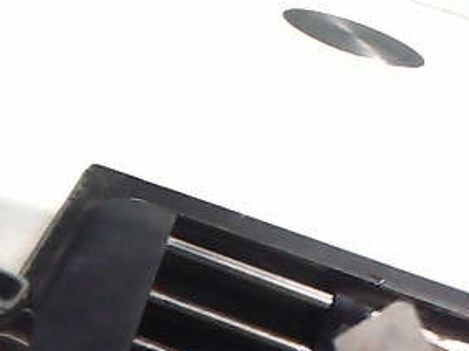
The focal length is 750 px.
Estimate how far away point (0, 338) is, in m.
0.147
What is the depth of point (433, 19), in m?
1.083
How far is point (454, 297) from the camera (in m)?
0.384
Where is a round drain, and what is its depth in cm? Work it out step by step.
Pixel: (350, 37)
Endpoints: (284, 14), (423, 61)
Size in pixels = sqrt((423 - 284)^2 + (61 - 14)^2) = 147 px
Real size ≈ 16.3 cm
Depth = focal length * real size / size in pixels = 750 * 16.3 / 147 = 83.2 cm
